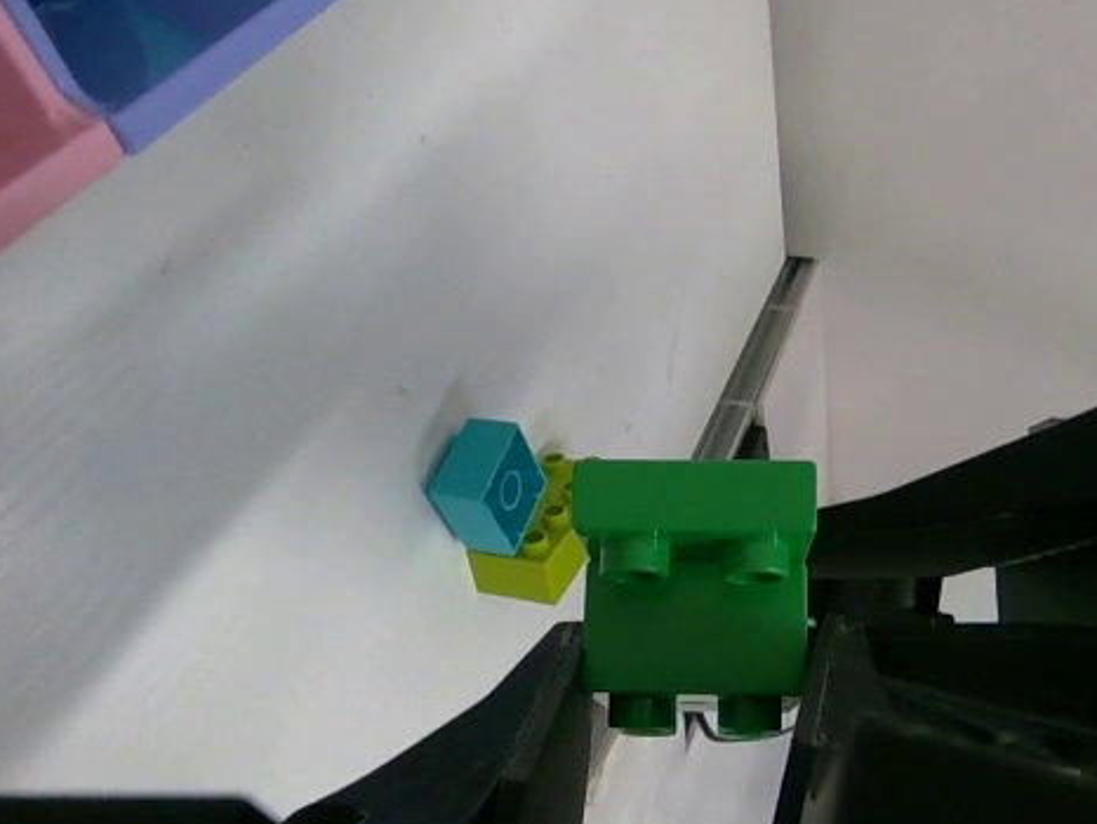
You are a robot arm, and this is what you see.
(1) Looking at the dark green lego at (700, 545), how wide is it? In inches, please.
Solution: 1.2 inches
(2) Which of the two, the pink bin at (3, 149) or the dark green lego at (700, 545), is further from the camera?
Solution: The dark green lego
